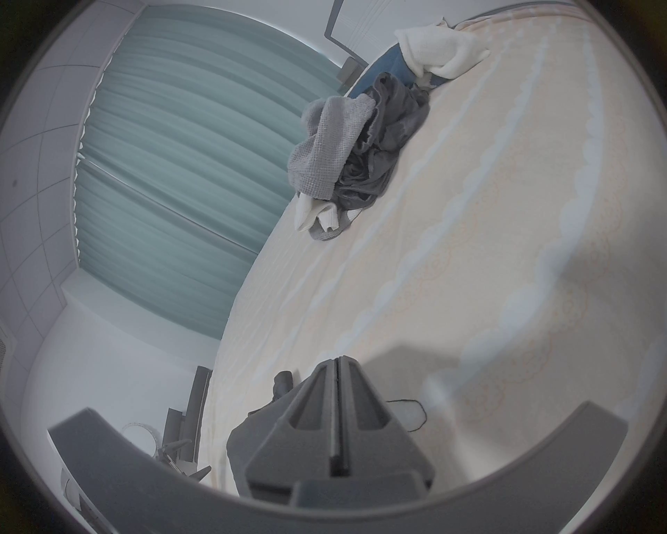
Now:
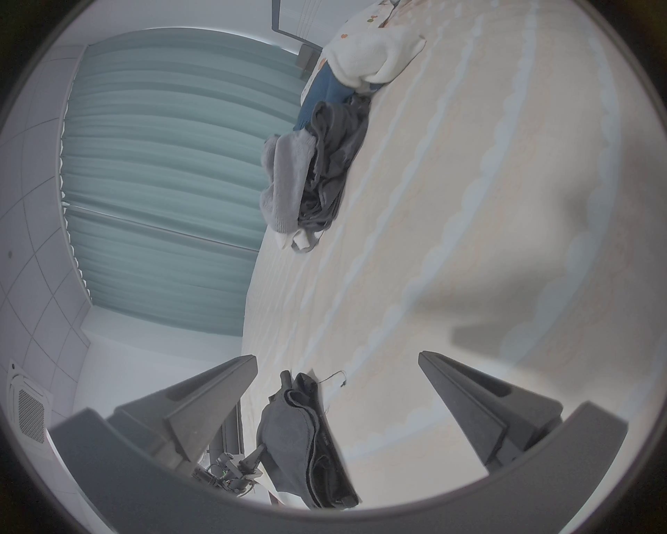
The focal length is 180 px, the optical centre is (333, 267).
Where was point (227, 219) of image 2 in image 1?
[233, 214]
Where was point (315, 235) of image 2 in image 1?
[348, 215]
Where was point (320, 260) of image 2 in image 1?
[354, 244]
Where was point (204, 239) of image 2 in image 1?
[205, 229]
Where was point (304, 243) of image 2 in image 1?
[332, 222]
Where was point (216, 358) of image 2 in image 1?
[189, 356]
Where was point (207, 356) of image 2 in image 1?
[180, 352]
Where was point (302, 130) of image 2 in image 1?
[360, 95]
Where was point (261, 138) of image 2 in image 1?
[288, 140]
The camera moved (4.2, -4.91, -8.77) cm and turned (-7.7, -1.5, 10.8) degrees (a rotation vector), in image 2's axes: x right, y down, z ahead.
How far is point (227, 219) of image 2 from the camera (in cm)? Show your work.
In image 1: (233, 214)
Lens distortion: too large to triangulate
Estimated depth ≈ 145.3 cm
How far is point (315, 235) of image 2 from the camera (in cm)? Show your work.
In image 1: (348, 215)
Lens distortion: small
Corrected for the turn = (348, 215) rotated by (7.7, 1.5, -10.8) degrees = (341, 185)
Parallax in y = 185 − 235 = -50 px
Pixels from centre = 185 − 267 = -82 px
Depth = (focal length × move down − pixels from centre × move ahead) ÷ parallax = (180 × (-4.91) − (-82) × (-8.77)) ÷ (-50) = (-883.8 − 719.14) ÷ (-50) = -1602.94 ÷ (-50) = 32.1 cm
